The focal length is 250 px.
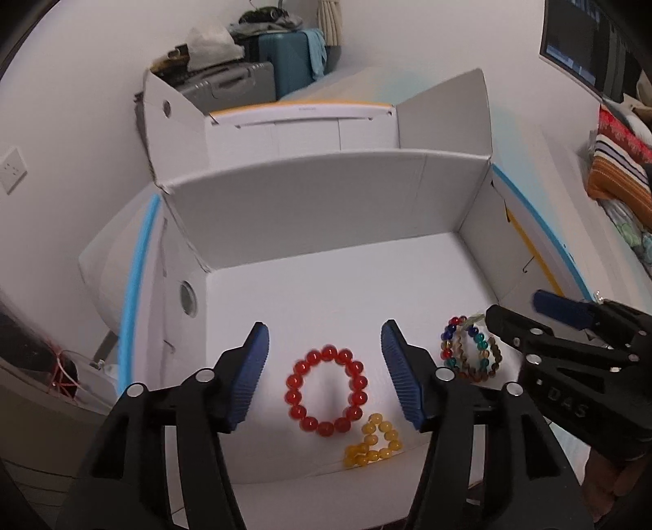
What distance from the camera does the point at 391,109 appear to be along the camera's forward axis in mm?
388

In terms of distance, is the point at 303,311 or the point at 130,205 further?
the point at 130,205

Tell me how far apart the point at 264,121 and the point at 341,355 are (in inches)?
14.39

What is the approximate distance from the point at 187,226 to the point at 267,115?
0.858ft

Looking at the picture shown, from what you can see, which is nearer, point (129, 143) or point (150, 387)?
point (150, 387)

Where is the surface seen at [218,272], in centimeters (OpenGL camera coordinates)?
(-11.7, -0.4, -26.1)

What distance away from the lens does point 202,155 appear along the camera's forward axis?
12.18 inches

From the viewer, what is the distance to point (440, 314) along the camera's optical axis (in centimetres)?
24.0

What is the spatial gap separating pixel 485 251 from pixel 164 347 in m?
0.334

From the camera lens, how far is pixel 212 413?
0.061 metres

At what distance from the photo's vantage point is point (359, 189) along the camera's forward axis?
0.727 feet

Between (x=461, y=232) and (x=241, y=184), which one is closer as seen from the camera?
(x=241, y=184)

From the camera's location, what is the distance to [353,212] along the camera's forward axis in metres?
0.243

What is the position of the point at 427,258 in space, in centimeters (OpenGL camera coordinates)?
(12.2, 1.2, -28.0)

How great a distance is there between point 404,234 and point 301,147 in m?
0.229

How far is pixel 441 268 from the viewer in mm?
272

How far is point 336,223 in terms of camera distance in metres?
0.250
